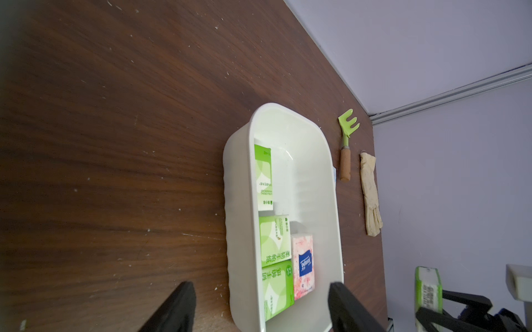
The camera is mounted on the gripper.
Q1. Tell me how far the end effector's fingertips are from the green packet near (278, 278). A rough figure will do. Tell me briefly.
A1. 135mm from the fingertips.

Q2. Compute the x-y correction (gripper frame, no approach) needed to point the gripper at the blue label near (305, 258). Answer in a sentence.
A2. Move 54mm to the right and 121mm down.

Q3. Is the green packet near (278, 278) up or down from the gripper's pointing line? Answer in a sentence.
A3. Go down.

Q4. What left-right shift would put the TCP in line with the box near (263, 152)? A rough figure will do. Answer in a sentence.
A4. My estimate is 3mm to the left.

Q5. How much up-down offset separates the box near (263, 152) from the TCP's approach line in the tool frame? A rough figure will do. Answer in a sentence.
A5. You need 11mm up.

